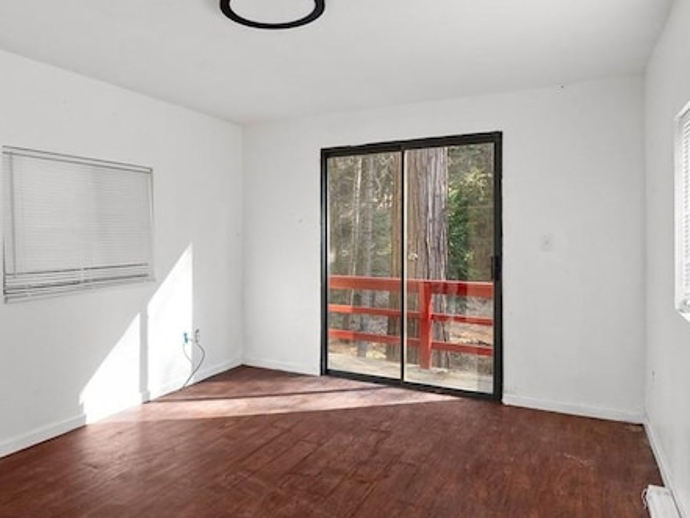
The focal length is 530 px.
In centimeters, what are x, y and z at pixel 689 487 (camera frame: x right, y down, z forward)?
(149, 99, 252)

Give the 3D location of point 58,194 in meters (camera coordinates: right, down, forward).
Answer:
(-1.99, -0.44, 3.47)

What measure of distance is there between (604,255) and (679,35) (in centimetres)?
182

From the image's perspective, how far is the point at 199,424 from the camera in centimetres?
376

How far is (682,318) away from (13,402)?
3745 millimetres

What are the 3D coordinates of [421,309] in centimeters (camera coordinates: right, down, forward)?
(65, 43, 475)

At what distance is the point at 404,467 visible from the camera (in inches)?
126

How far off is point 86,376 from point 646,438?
3.84 m

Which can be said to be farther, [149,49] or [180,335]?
[180,335]

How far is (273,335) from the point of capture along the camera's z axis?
5.38 metres

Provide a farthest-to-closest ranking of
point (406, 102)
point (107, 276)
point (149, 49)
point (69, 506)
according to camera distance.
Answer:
point (406, 102) → point (107, 276) → point (149, 49) → point (69, 506)

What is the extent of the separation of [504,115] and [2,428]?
167 inches

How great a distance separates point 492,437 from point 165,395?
2603mm

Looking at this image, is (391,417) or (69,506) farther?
(391,417)

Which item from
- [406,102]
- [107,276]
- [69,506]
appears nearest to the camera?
[69,506]

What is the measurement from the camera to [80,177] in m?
3.62

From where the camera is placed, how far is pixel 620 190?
407 centimetres

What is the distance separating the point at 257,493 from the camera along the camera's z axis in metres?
2.81

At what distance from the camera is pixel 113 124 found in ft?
12.6

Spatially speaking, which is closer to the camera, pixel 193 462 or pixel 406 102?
pixel 193 462

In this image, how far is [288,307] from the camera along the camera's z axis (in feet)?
17.4

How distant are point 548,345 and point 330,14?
299 centimetres

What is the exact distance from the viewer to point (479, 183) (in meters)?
4.49
